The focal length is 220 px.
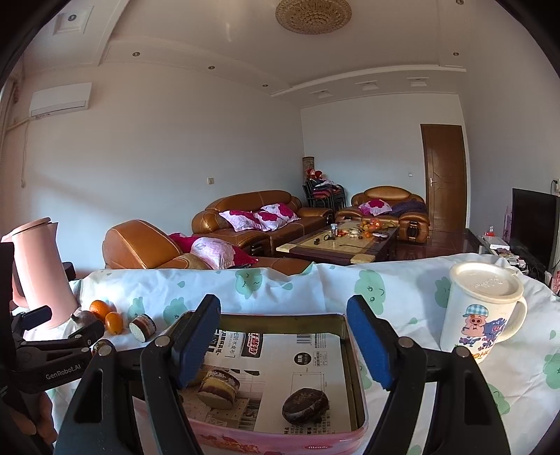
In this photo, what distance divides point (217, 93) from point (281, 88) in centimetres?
136.6

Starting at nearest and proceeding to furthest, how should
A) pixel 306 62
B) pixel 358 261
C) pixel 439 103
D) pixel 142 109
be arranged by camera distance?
pixel 358 261 < pixel 142 109 < pixel 306 62 < pixel 439 103

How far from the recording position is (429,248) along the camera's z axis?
2.682 meters

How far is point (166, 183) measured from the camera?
2.283 metres

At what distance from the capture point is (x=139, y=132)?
6.129ft

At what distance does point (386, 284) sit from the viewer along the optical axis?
0.890ft

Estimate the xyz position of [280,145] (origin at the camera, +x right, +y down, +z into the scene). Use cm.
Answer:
(-3.0, -189.7, 397.2)

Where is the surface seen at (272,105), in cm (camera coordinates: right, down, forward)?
(-20.2, -266.6, 363.8)

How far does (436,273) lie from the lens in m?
0.266

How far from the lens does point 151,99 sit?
1.874 m

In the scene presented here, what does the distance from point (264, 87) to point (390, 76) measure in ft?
7.545

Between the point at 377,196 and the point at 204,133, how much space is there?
10.139ft

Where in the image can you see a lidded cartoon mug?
(481, 311)

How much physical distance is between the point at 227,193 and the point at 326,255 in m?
2.088

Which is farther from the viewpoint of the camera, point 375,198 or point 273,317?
point 375,198

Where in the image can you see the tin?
(280, 438)

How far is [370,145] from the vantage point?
12.410ft

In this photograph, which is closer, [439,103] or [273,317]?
[273,317]

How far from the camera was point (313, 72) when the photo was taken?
9.171 ft
